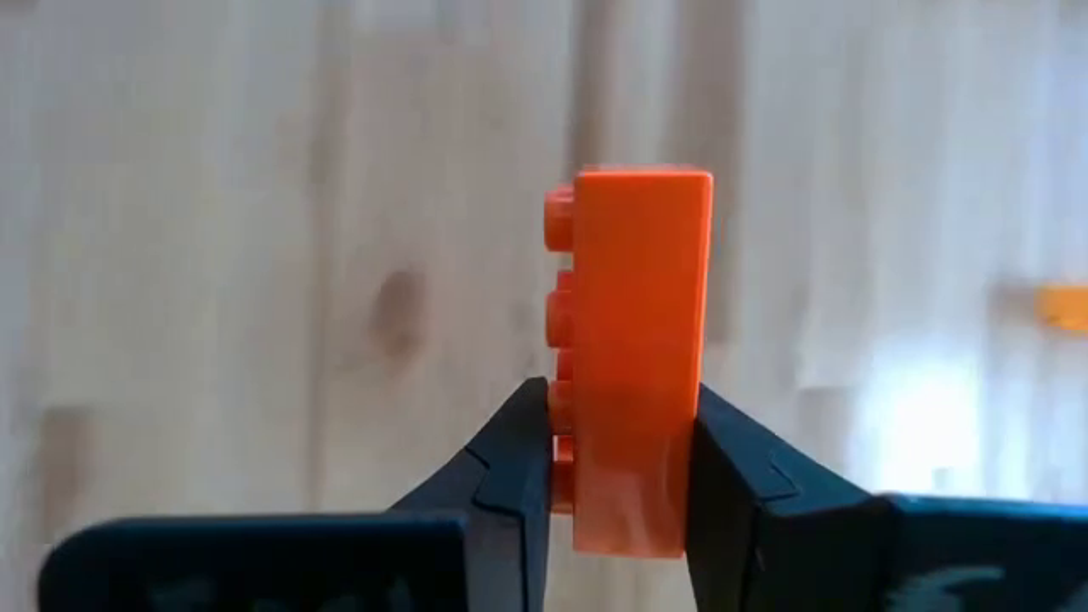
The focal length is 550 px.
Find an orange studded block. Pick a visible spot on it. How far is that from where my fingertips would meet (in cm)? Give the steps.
Where the fingertips would meet: at (606, 401), depth ≈ 10.9 cm
Orange studded block: at (629, 220), depth ≈ 7.8 cm
Ahead = object depth - fingertip depth = 7.8 - 10.9 = -3.1 cm
Right of the fingertips ≈ 0.0 cm
Down from the fingertips ≈ -3.1 cm
Distance = √(ahead² + right² + down²) = √((-3.1)² + 0.0² + (-3.1)²) = 4.4 cm
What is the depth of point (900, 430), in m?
0.300
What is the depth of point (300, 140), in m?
0.202
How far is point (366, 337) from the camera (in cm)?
21.2
